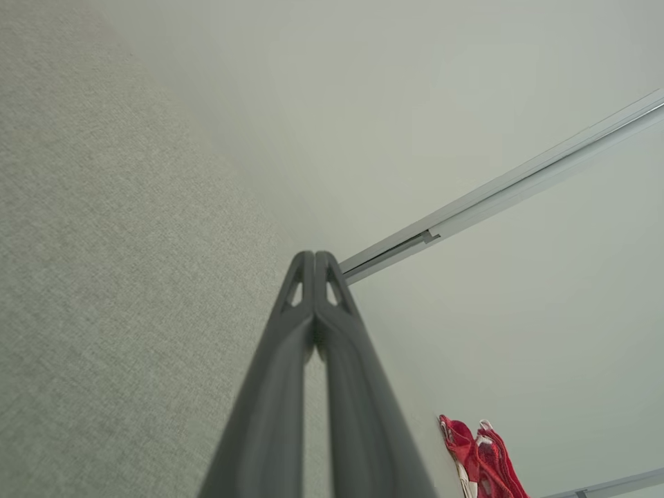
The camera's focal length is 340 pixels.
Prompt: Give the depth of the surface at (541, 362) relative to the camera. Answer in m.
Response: I'd say 0.864 meters.

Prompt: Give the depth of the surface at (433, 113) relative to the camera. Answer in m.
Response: I'd say 0.626 meters.

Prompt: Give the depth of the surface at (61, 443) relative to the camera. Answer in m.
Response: I'd say 0.139 meters.

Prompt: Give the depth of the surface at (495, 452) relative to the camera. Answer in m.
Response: I'd say 0.536 meters.

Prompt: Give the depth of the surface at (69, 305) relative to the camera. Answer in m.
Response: I'd say 0.167 meters.

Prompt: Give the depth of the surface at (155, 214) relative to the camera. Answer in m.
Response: I'd say 0.247 meters.

